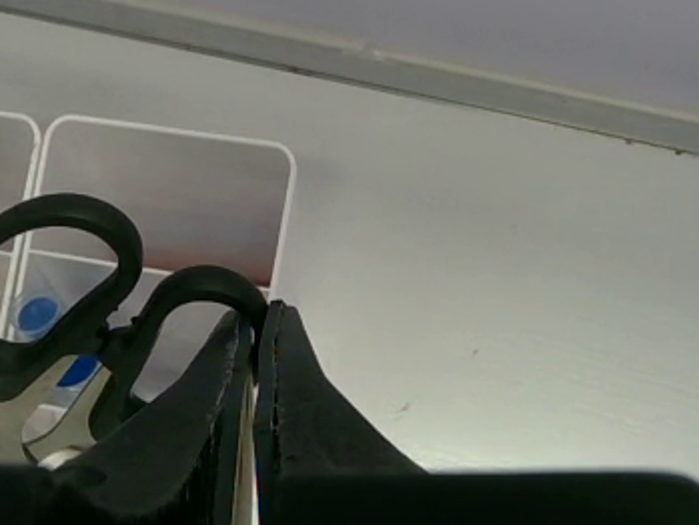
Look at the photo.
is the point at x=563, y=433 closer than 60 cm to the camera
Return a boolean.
True
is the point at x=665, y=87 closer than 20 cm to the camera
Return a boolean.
False
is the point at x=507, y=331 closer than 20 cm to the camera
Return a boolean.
False
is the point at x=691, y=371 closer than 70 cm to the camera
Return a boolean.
True
